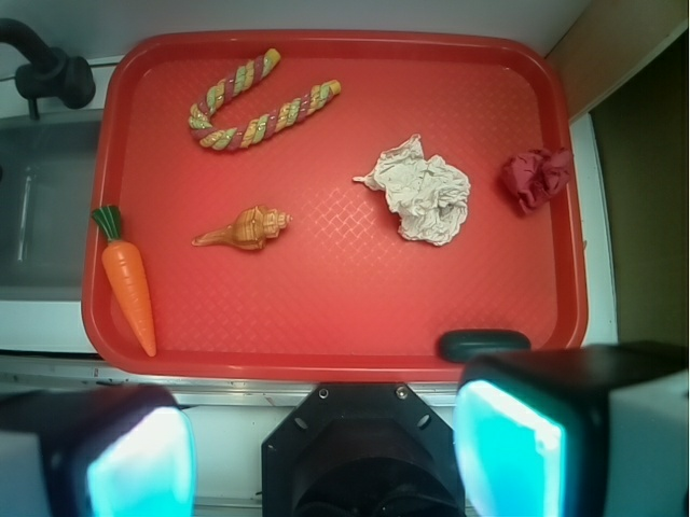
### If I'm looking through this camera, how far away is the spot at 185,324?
About 28.7 centimeters

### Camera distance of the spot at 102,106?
About 31.4 centimeters

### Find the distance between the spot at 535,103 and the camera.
About 30.8 centimeters

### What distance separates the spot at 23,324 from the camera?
About 29.3 centimeters

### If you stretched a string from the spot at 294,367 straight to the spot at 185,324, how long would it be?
About 9.6 centimeters

